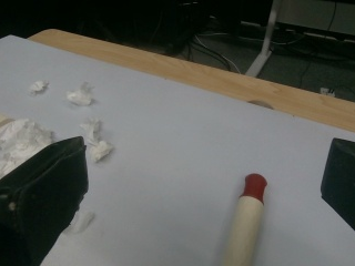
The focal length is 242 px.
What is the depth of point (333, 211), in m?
0.23
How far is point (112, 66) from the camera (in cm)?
42.7
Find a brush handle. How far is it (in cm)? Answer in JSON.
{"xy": [246, 221], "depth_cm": 20.7}
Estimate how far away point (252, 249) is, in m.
0.20
